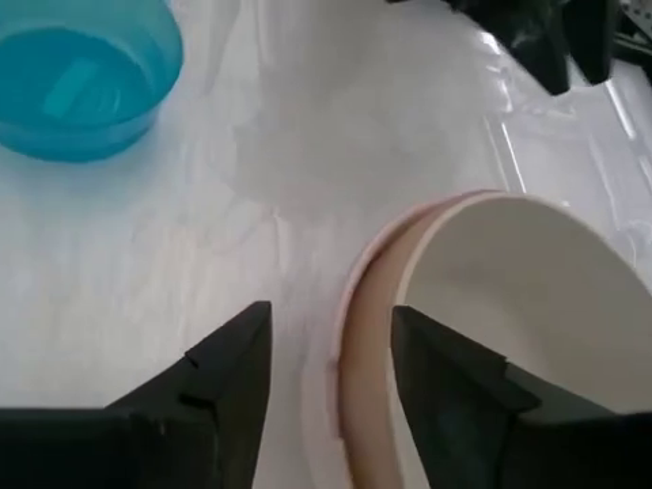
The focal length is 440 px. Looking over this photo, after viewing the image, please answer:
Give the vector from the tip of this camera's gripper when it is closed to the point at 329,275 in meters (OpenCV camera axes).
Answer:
(0.000, 0.000, 0.159)

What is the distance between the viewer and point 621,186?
457mm

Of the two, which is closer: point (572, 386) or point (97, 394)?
point (97, 394)

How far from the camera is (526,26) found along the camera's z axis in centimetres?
27.9

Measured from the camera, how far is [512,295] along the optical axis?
0.249 meters

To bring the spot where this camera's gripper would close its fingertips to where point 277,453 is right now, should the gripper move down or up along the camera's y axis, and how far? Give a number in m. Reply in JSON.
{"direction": "down", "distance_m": 0.082}

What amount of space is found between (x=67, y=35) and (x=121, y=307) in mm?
175

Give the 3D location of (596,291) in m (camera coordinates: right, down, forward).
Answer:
(0.137, 0.024, 0.235)

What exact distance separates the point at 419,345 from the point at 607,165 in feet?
1.550

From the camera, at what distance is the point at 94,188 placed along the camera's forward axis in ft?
0.762

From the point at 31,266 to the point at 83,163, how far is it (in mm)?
67

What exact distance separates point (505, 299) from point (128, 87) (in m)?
0.254

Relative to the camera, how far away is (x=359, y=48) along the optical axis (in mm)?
389

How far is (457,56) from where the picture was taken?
0.446 metres

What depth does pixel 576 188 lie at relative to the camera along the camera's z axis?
1.391 ft

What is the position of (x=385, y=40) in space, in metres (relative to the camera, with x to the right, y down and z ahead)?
(0.053, -0.188, 0.409)

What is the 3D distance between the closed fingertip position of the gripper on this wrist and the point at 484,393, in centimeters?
4.9

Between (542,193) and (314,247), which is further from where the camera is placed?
(542,193)

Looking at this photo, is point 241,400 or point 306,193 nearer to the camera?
point 241,400

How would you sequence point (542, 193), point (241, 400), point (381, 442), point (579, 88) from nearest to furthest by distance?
point (241, 400) → point (381, 442) → point (542, 193) → point (579, 88)

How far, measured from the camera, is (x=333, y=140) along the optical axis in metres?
0.324

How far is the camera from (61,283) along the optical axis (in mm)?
204

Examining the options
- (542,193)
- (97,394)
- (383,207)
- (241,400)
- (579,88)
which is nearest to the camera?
(241,400)

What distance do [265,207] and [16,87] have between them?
0.513 ft

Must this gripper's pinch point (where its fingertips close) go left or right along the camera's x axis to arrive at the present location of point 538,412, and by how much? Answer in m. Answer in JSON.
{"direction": "right", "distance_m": 0.027}

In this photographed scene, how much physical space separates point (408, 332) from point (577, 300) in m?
0.188

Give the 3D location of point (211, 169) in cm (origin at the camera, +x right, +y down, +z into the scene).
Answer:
(-7.2, -4.7, 26.9)
